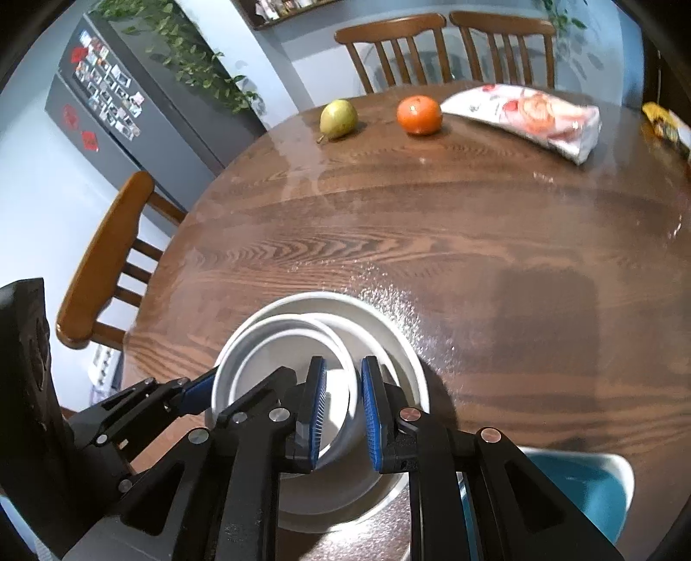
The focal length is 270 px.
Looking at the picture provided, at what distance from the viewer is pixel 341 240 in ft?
0.840

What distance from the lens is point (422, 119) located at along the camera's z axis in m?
0.268

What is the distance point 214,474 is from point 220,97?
4.477ft

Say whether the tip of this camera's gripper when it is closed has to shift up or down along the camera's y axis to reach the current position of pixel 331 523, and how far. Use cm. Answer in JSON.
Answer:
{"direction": "down", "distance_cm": 7.7}

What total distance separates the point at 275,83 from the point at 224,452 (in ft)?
4.575

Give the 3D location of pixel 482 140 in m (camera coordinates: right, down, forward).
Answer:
(0.175, -0.195, 0.259)

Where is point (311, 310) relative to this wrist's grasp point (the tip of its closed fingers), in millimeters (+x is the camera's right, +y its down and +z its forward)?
(-21, -27, 33)

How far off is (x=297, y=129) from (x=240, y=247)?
301mm

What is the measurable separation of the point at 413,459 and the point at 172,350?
31.7 centimetres

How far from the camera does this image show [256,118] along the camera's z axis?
1148 millimetres

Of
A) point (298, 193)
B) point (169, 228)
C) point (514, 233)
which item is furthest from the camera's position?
point (169, 228)

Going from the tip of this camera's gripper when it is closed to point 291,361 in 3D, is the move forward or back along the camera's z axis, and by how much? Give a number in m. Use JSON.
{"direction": "forward", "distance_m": 0.020}

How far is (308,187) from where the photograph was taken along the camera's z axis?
0.322 m

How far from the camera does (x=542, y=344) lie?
146mm

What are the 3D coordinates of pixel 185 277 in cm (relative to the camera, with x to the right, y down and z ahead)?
(-22.9, -2.6, 33.9)

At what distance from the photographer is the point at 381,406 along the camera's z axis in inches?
3.36

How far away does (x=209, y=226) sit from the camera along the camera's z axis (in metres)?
0.380

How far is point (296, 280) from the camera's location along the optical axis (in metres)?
0.253

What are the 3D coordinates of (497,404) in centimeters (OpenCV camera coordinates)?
(10.0, 7.1, 14.2)

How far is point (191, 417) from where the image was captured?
22.0cm

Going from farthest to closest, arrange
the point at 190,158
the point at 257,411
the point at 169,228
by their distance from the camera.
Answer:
1. the point at 169,228
2. the point at 190,158
3. the point at 257,411

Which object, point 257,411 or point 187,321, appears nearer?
point 257,411

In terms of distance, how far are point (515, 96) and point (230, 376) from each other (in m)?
0.447

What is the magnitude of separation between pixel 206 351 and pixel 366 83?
1121 mm

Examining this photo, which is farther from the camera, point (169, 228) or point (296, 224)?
point (169, 228)

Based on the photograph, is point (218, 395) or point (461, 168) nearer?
point (218, 395)

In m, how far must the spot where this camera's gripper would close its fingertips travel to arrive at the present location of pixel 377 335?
0.028
